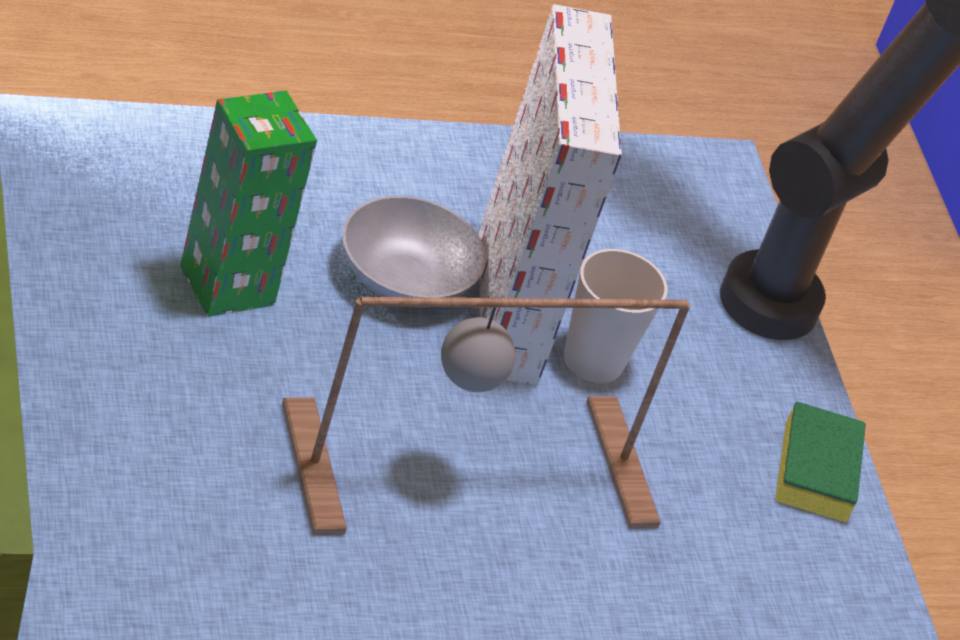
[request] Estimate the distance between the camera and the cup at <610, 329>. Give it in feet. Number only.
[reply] 8.4
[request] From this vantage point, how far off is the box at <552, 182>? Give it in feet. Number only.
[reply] 8.0
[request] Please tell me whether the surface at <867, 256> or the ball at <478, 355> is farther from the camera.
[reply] surface at <867, 256>
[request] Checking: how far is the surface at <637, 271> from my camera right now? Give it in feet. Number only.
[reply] 8.6
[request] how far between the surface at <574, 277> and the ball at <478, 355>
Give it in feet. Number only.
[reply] 0.6
